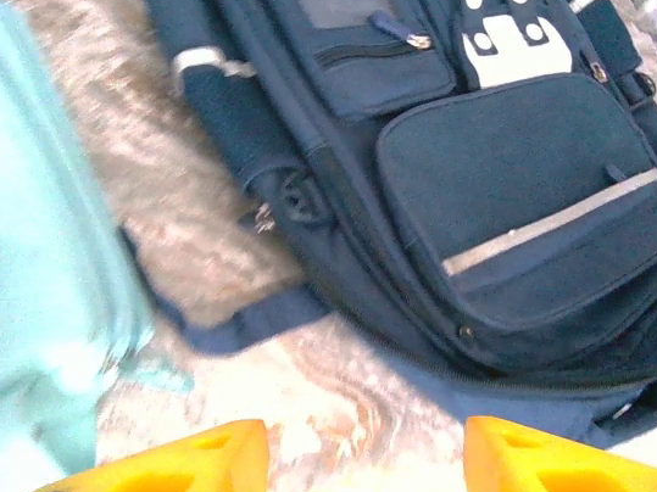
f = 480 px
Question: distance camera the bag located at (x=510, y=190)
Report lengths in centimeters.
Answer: Maybe 30.2 cm.

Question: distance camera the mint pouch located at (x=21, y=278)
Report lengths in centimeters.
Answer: Maybe 18.5 cm.

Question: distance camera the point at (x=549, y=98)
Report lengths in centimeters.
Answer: Maybe 35.1 cm.

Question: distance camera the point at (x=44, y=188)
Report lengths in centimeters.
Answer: Maybe 20.6 cm.

